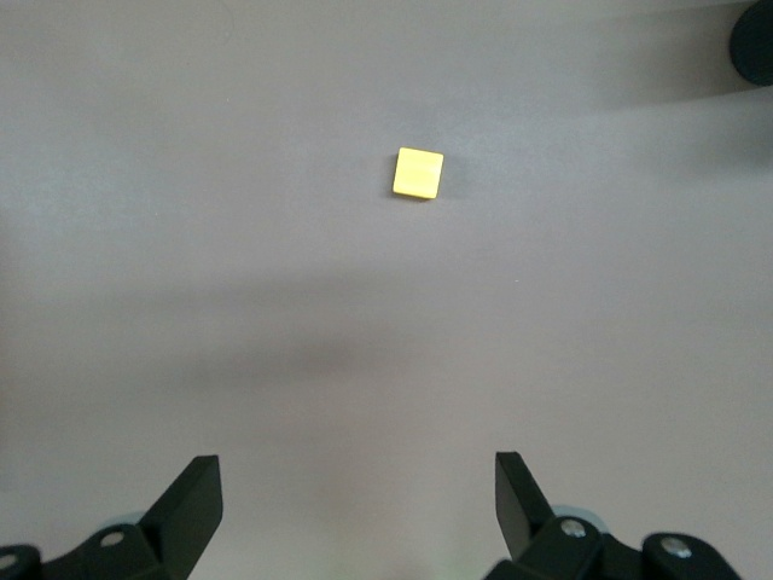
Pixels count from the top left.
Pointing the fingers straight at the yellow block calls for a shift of 45 mm to the right and 147 mm up.
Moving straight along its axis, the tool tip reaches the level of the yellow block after 378 mm.
